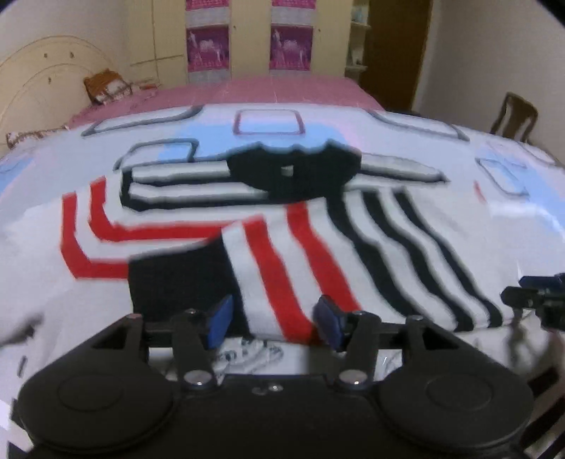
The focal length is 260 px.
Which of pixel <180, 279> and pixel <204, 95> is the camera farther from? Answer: pixel <204, 95>
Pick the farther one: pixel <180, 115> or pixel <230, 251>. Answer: pixel <180, 115>
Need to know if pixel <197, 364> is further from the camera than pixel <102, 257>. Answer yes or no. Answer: no
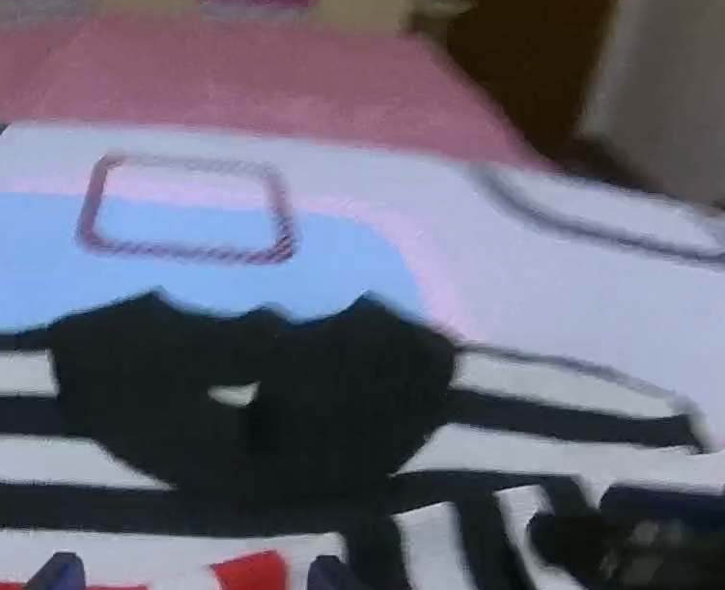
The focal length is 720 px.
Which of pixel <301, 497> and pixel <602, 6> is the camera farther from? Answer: pixel <602, 6>
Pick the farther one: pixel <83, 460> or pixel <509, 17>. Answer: pixel <509, 17>
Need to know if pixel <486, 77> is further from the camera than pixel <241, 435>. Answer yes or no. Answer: yes
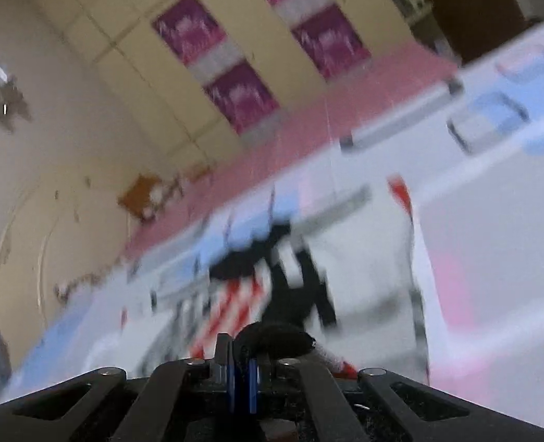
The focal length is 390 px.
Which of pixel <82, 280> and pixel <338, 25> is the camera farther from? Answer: pixel <338, 25>
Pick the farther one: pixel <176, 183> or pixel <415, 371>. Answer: pixel <176, 183>
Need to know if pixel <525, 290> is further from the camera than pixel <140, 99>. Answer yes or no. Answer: no
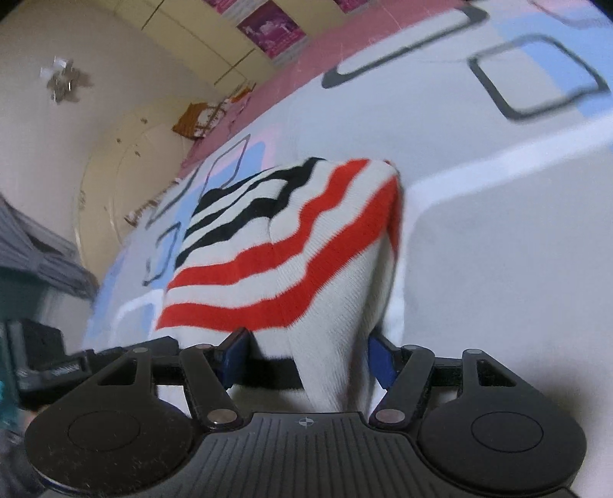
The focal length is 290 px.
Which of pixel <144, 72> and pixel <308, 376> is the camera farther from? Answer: pixel <144, 72>
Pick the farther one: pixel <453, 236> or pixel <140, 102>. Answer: pixel <140, 102>
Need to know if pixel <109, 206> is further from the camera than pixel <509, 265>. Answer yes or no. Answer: yes
